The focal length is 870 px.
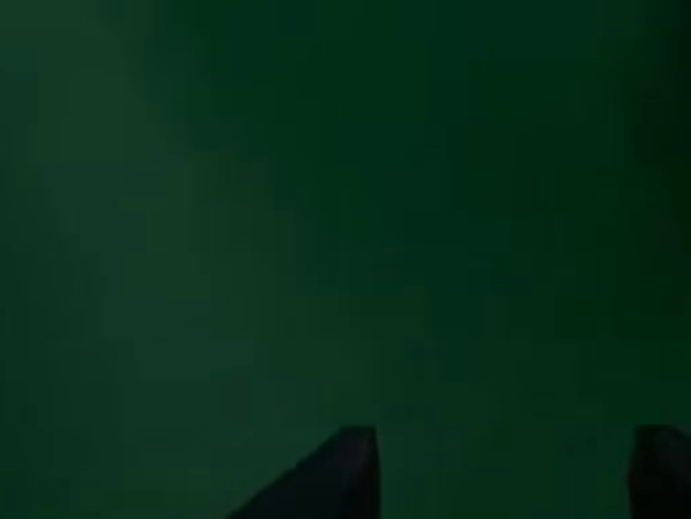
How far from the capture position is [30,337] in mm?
228

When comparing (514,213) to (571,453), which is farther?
(514,213)

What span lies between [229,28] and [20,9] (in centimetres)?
6.6

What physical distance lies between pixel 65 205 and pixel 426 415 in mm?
115

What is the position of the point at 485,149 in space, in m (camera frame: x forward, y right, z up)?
(0.243, 0.040, 0.030)

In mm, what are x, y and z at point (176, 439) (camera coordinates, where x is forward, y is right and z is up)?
(211, -40, -43)

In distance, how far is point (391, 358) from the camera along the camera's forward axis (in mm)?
215

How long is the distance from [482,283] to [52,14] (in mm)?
160

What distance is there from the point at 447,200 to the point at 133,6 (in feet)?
0.39

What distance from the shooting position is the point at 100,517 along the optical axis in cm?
20.3

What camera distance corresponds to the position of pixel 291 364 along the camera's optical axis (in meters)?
0.22

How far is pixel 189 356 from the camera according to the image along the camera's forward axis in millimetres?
221

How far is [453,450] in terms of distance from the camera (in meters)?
0.20

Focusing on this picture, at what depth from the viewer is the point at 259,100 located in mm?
258

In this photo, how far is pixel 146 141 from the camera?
0.26 metres

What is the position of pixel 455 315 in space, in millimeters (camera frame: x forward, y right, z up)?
(219, 28, -14)

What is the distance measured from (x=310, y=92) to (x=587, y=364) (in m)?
0.11

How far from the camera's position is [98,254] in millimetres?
238

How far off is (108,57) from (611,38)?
150 millimetres

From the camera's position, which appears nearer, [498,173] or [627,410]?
[627,410]

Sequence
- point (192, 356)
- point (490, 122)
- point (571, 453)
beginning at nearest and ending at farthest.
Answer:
point (571, 453), point (192, 356), point (490, 122)

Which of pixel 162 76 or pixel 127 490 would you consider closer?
pixel 127 490

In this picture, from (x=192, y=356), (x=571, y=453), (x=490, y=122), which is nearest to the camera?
(x=571, y=453)
